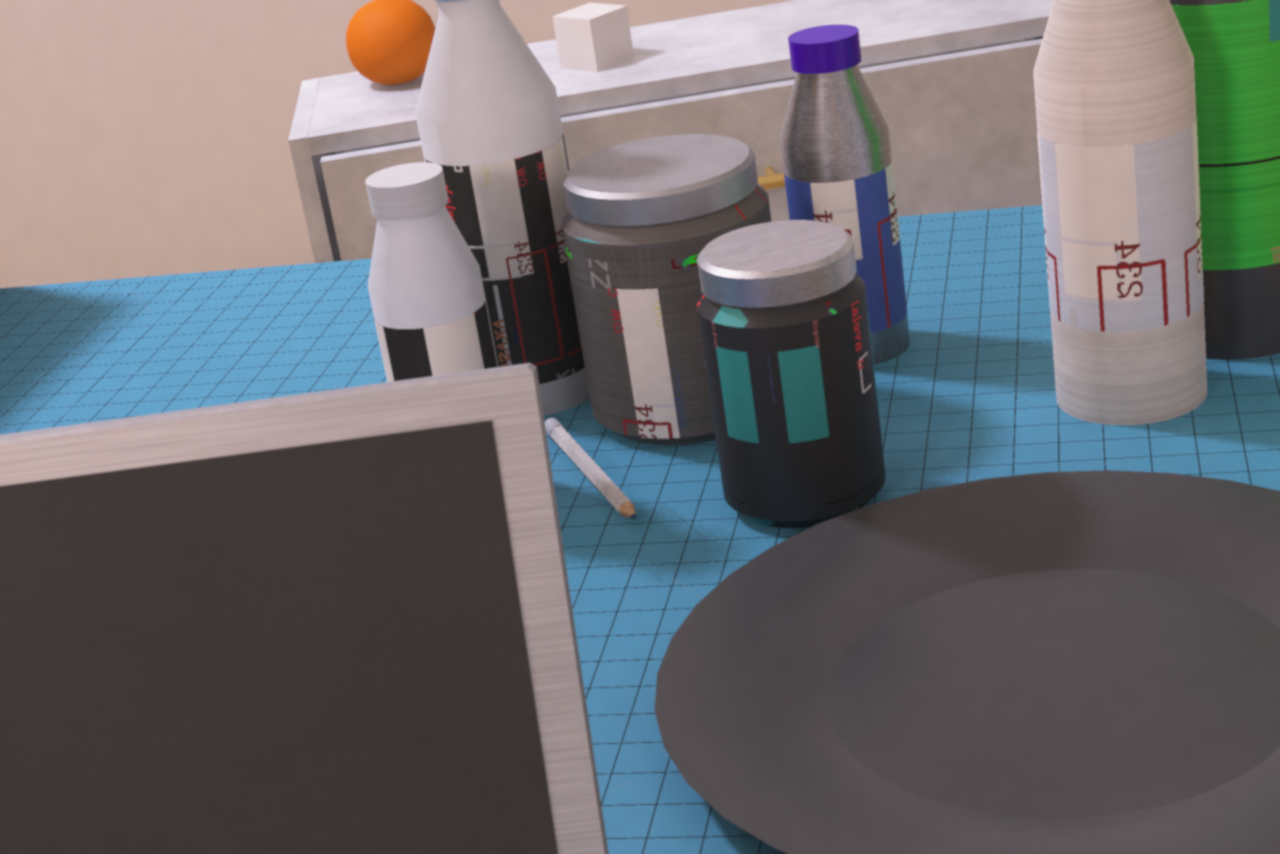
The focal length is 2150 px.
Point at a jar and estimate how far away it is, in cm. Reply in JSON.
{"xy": [652, 274], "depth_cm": 85.6}
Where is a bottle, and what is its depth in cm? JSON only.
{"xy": [846, 170], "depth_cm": 90.5}
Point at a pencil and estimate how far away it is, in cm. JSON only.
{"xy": [590, 468], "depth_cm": 86.8}
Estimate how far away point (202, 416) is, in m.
0.408
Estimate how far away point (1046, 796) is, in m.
0.621
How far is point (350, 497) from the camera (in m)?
0.409
